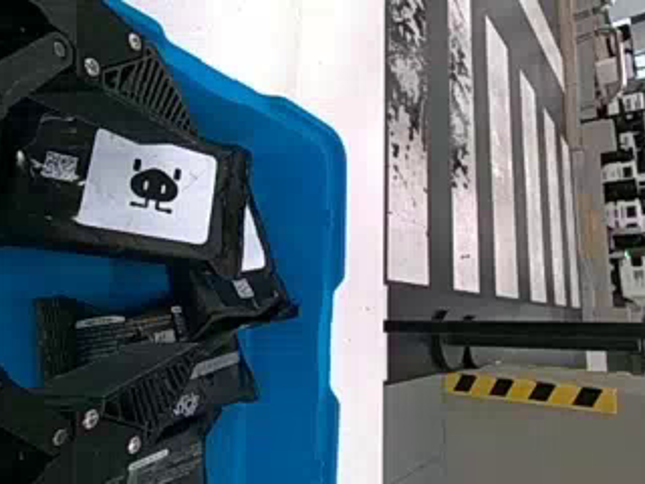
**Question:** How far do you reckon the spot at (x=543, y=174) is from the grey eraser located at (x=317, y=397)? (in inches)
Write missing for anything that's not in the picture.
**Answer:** missing

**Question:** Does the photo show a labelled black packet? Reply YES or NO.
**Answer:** YES

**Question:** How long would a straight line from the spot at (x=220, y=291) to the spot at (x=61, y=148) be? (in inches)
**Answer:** 4.7 inches

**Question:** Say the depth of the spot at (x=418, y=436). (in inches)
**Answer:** 79.4 inches

